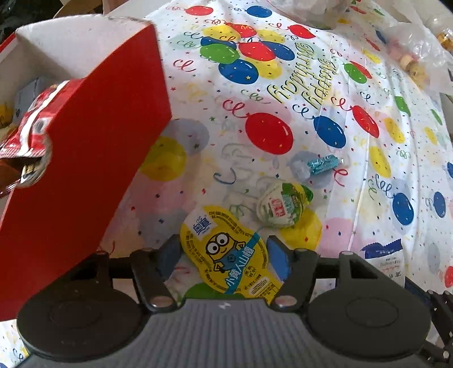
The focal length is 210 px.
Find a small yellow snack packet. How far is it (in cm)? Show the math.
Location: (230, 257)
Endpoints: (208, 285), (251, 230)
Size in the image = sqrt((251 - 208)**2 + (285 - 230)**2) = 70 px
Physical size ~ 5.1 cm
Depth = focal length * physical size / size in the image = 210 * 5.1 / 70 = 15.3 cm
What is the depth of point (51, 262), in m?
0.10
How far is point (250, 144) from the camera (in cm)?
19.5
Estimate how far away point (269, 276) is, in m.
0.14
